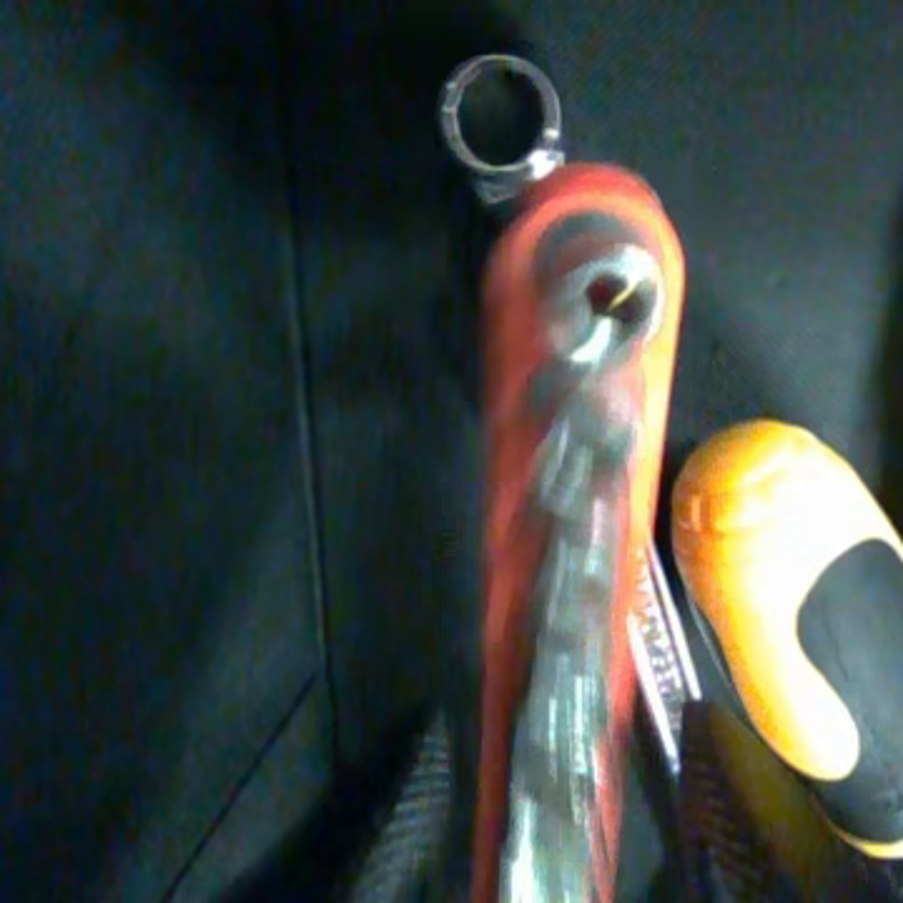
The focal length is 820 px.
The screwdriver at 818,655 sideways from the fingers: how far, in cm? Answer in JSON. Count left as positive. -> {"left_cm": -3.2}
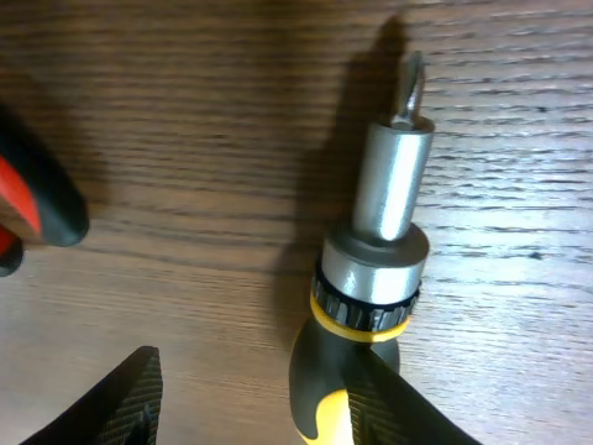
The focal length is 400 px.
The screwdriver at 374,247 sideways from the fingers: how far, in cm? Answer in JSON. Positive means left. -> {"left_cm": -2.6}
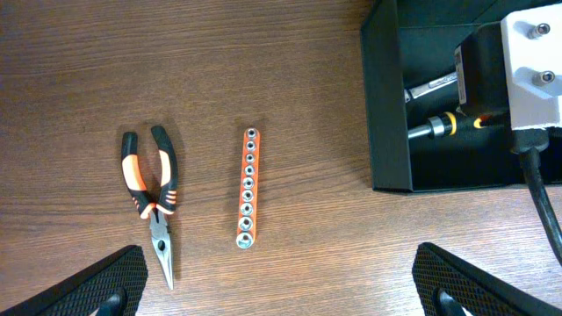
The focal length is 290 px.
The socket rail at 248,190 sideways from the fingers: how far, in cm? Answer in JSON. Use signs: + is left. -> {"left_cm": 3.2}
